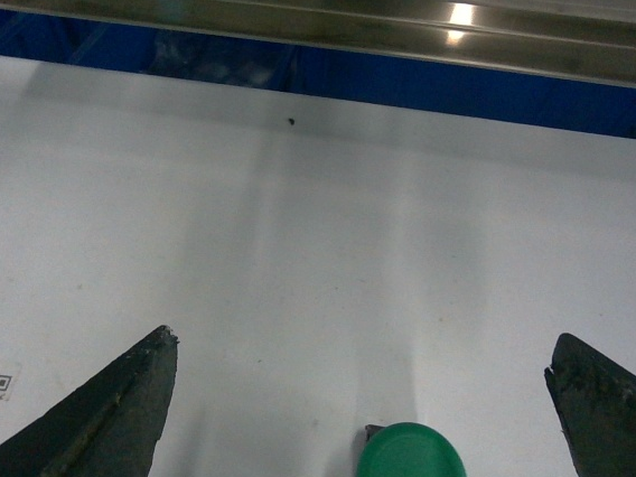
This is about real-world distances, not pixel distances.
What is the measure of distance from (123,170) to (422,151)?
0.205 m

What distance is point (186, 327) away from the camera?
25.2 cm

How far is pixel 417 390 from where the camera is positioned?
235 millimetres

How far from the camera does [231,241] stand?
10.95 inches

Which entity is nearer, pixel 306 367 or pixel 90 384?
pixel 90 384

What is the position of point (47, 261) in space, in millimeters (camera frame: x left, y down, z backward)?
(164, 14, -274)

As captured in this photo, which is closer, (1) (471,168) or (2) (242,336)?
(2) (242,336)

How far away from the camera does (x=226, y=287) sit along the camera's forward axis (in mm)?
263

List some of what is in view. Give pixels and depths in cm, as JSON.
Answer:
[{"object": "green button", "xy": [413, 464], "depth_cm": 15.3}]

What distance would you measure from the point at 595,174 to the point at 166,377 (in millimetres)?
317

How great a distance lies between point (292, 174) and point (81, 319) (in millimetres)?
155

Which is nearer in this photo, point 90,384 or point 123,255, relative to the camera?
point 90,384

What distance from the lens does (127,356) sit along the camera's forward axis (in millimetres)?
86

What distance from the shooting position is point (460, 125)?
0.327 m

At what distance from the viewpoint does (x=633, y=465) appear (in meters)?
0.075

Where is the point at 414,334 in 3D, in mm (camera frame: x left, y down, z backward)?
(-54, 53, -249)

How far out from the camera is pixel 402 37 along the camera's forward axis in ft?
0.779

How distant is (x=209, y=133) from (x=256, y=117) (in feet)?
0.118
